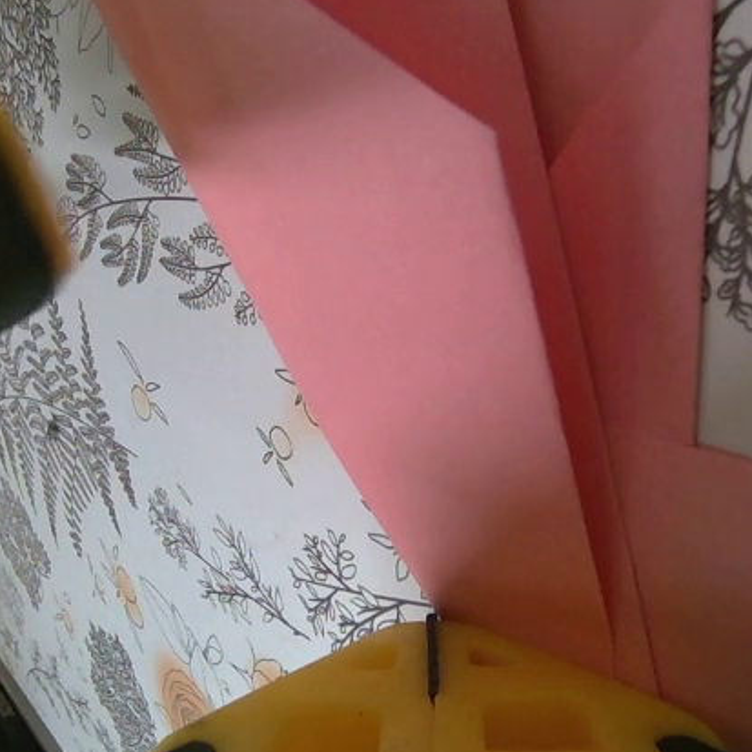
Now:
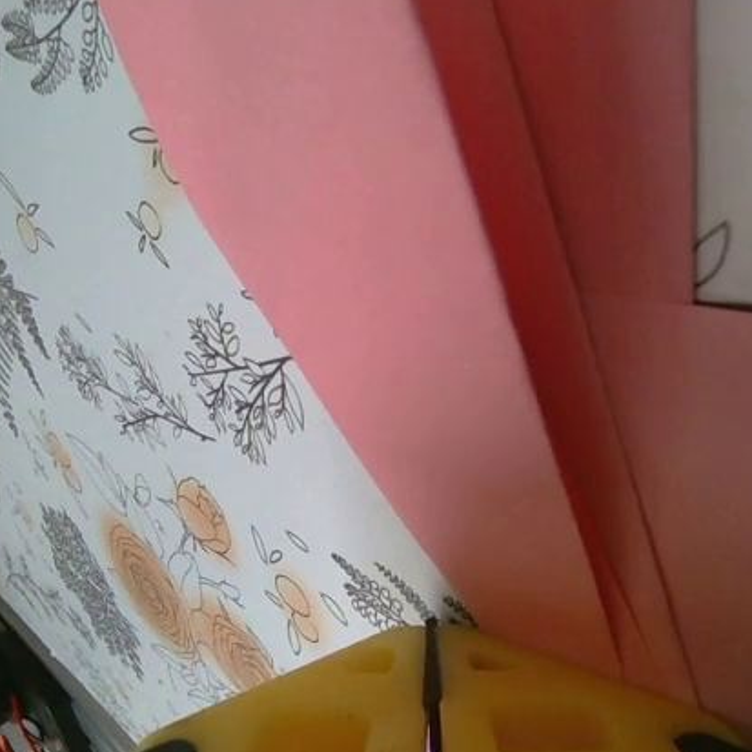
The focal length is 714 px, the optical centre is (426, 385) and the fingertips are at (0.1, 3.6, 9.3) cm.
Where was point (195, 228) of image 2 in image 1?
[329, 467]
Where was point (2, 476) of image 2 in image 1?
[52, 582]
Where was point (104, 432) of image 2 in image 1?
[183, 589]
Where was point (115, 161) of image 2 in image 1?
[255, 385]
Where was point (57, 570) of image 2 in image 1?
[92, 684]
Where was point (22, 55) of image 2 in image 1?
[176, 272]
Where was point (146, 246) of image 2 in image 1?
[271, 461]
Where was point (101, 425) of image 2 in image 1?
[181, 581]
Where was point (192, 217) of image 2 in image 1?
[330, 458]
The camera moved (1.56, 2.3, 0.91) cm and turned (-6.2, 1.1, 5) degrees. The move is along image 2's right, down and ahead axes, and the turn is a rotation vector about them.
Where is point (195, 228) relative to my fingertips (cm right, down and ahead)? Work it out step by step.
Match in image 1: (329, 467)
Lens distortion: small
With the camera's turn undone = (329, 467) rotated by (6.2, -1.1, -5) degrees = (320, 398)
Shift in y = 398 - 228 = 170 px
Pixels from centre = 398 - 385 = 13 px
Depth = (focal length * move down - pixels from centre * move ahead) / shift = (714 * 2.3 - 13 * 0.91) / 170 = (1642.2 - 11.83) / 170 = 1630.37 / 170 = 9.6 cm
Right of the camera = (x - centre x) * depth / focal length = (195 - 426) * 9.6 / 714 = -3.1 cm
Down from the camera = (y - centre y) * depth / focal length = (228 - 385) * 9.6 / 714 = -2.1 cm
Offset = (right, down, depth) - fingertips = (-3.1, -2.1, 9.6) - (0.1, 3.6, 9.3) = (-3.2, -5.7, 0.3) cm
Between the fingers? no
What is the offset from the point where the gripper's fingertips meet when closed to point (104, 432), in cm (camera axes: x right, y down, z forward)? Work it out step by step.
Match in image 1: (183, 589)
Lens distortion: small
With the camera's turn undone = (183, 589) rotated by (6.2, -1.1, -5) degrees = (189, 529)
Shift in y = 529 - 432 = 97 px
Pixels from centre = 529 - 385 = 144 px
Depth = (focal length * move down - pixels from centre * move ahead) / shift = (714 * 2.3 - 144 * 0.91) / 97 = (1642.2 - 131.04) / 97 = 1511.16 / 97 = 15.6 cm
Right of the camera = (x - centre x) * depth / focal length = (104 - 426) * 15.6 / 714 = -7.0 cm
Down from the camera = (y - centre y) * depth / focal length = (432 - 385) * 15.6 / 714 = 1.0 cm
Offset = (right, down, depth) - fingertips = (-7.0, 1.0, 15.6) - (0.1, 3.6, 9.3) = (-7.1, -2.6, 6.3) cm
Between the fingers? no
